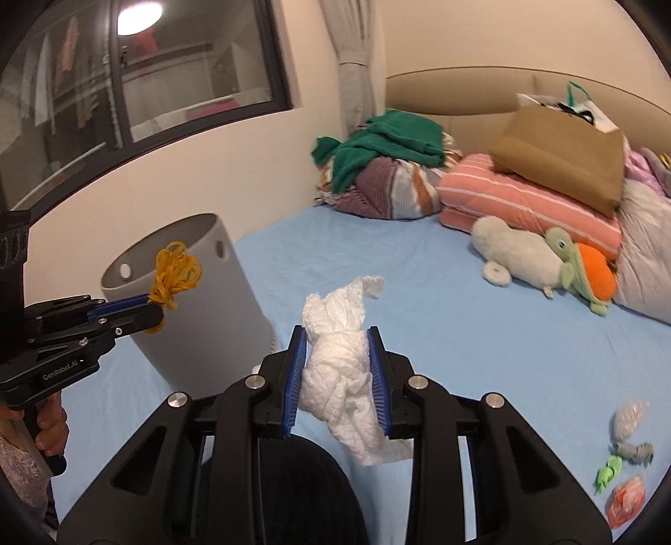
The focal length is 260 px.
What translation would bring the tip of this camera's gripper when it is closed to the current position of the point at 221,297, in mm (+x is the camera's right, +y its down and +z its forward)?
(-151, 0, 189)

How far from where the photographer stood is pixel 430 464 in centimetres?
4.4

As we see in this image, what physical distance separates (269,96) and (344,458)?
1.362 metres

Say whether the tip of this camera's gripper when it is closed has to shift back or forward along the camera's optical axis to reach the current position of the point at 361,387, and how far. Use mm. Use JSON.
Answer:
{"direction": "back", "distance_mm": 31}

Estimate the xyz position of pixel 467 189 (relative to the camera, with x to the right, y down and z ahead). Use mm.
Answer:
(387, -236, 660)

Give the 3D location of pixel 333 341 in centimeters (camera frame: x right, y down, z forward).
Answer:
(-0.1, 3.0, 10.7)

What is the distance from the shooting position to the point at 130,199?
0.694m

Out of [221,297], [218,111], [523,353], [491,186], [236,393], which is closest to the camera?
[236,393]

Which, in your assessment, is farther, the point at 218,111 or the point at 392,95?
the point at 392,95

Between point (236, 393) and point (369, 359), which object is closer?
point (236, 393)

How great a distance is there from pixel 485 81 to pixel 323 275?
110.8cm

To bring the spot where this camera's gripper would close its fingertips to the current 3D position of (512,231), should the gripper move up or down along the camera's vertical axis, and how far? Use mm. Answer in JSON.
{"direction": "up", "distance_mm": 134}

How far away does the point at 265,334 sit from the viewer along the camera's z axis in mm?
424

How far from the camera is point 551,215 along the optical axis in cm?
48.3

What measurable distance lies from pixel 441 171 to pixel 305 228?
22.30 inches

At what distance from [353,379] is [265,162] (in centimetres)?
107.4

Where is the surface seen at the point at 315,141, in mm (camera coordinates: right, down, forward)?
(-90, -605, 1117)

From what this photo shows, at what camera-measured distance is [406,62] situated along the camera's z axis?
40.23 inches

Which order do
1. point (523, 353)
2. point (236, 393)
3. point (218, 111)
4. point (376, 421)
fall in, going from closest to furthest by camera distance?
1. point (236, 393)
2. point (376, 421)
3. point (523, 353)
4. point (218, 111)

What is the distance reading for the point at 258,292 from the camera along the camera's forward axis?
2.209ft

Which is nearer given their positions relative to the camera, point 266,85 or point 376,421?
point 376,421

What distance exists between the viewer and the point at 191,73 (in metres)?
0.787

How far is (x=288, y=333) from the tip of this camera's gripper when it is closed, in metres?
0.418

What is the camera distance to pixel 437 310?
1.656 ft

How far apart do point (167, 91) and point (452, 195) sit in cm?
124.8

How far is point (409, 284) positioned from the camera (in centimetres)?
59.5

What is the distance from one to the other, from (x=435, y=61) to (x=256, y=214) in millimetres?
1172
